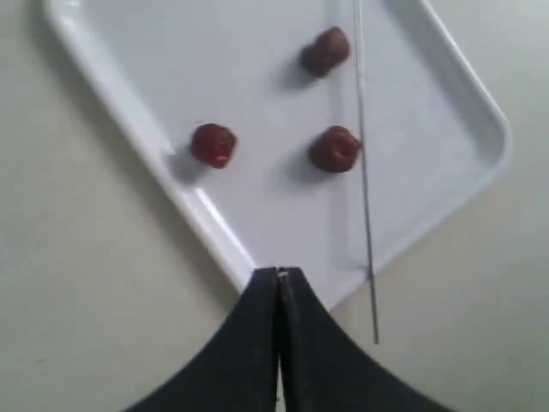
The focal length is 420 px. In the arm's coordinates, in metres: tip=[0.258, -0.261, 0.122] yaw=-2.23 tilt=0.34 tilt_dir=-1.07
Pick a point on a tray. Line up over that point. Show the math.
Tray: at (174, 66)
Spot straight below the gripper: (244, 228)
Gap right in the image ≈ -0.041 m
Gap up in the image ≈ 0.096 m
Image right, in the arm's axes = (cos(yaw), sin(yaw)) = (cos(-2.23), sin(-2.23)) = (-0.612, -0.790)
Image up, in the arm's axes = (-sin(yaw), cos(yaw)) = (0.790, -0.612)
Move = gap right × image right + gap up × image up = -0.041 × (-0.612, -0.790) + 0.096 × (0.790, -0.612) = (0.101, -0.026) m
Target = tip + move = (0.258, -0.261) + (0.101, -0.026) = (0.359, -0.287) m
Distance to move = √(0.101² + (-0.026)²) = 0.104 m
Lined up to begin with (within 0.02 m)? 0.104 ≥ 0.02, so no
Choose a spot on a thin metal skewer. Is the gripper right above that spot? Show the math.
Thin metal skewer: at (358, 19)
Spot straight below the gripper: (244, 228)
Gap right in the image ≈ 0.073 m
Gap up in the image ≈ 0.128 m
Image right, in the arm's axes = (cos(yaw), sin(yaw)) = (cos(-2.23), sin(-2.23)) = (-0.612, -0.790)
Image up, in the arm's axes = (-sin(yaw), cos(yaw)) = (0.790, -0.612)
Move = gap right × image right + gap up × image up = 0.073 × (-0.612, -0.790) + 0.128 × (0.790, -0.612) = (0.056, -0.136) m
Target = tip + move = (0.258, -0.261) + (0.056, -0.136) = (0.314, -0.397) m
Distance to move = √(0.056² + (-0.136)²) = 0.147 m
Lined up (within 0.02 m)? 0.147 ≥ 0.02, so no
